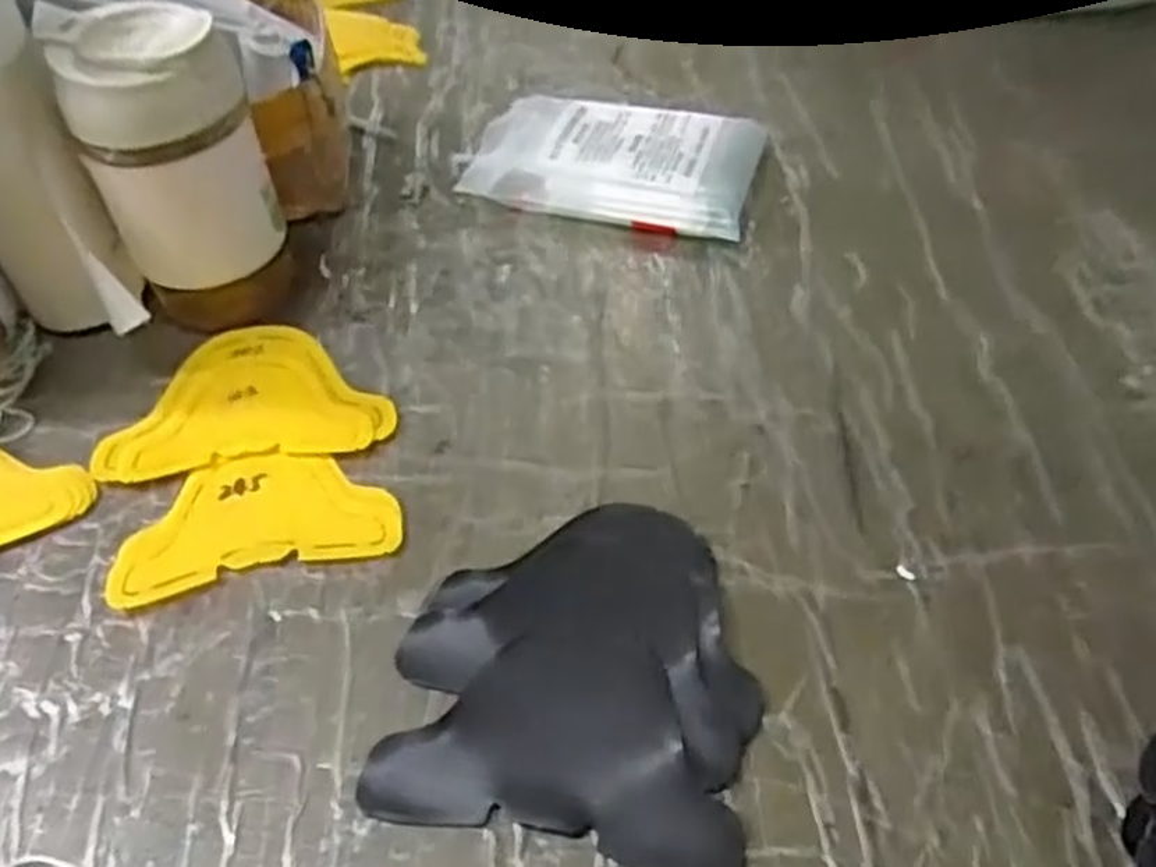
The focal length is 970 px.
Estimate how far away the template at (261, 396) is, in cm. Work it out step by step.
Endpoints: (89, 458), (397, 414)
True size: about 16.5 cm
Size in the image = sqrt((397 - 89)^2 + (458 - 414)^2) = 311 px
Distance from the camera = focal length * true size / size in the image = 970 * 16.5 / 311 = 51.5 cm
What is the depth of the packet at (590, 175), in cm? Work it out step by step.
Endpoints: (478, 144), (752, 181)
True size: about 17.7 cm
Size in the image = sqrt((752 - 478)^2 + (181 - 144)^2) = 276 px
Distance from the camera = focal length * true size / size in the image = 970 * 17.7 / 276 = 62.2 cm
